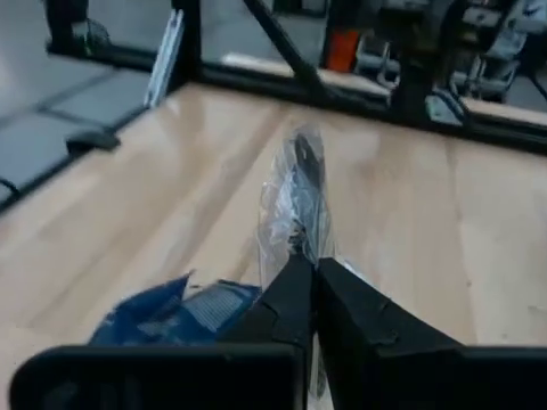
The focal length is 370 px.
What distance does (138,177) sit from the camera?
394 mm

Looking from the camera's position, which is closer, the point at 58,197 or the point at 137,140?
the point at 58,197

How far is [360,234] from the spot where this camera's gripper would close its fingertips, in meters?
0.256

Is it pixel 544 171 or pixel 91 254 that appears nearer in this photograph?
pixel 91 254

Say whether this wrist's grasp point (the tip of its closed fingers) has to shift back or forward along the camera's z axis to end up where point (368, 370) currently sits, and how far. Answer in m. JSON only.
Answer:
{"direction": "back", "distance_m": 0.052}

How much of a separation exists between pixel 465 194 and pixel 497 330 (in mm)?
188

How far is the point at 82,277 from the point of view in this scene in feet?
0.936

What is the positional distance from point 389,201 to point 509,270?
12.9 cm

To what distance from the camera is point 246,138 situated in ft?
1.573

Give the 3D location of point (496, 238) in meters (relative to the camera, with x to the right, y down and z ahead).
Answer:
(0.223, 0.034, 0.367)

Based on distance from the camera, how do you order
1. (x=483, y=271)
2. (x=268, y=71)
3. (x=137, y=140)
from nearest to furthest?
(x=483, y=271) < (x=137, y=140) < (x=268, y=71)

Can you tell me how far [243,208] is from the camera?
0.368m

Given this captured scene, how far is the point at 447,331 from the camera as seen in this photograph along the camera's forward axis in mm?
277

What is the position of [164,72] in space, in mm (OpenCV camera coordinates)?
(-162, -197, 545)

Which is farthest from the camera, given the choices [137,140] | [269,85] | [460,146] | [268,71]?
[268,71]

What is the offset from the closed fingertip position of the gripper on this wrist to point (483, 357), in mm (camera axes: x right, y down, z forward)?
(9, -5, -76)

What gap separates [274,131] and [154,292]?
1.020 ft

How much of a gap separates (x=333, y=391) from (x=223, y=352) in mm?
56

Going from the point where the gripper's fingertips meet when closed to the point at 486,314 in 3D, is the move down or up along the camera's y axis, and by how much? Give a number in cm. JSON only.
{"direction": "down", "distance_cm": 6.9}

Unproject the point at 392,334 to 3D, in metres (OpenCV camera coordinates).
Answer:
(0.019, 0.021, 0.060)

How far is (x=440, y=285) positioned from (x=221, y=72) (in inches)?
18.69

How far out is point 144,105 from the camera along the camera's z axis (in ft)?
1.727

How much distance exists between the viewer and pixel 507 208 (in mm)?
408

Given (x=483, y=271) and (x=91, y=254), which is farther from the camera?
(x=483, y=271)

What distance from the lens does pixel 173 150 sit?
1.448 ft

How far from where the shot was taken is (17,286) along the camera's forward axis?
0.893 feet

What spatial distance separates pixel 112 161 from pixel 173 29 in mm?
254
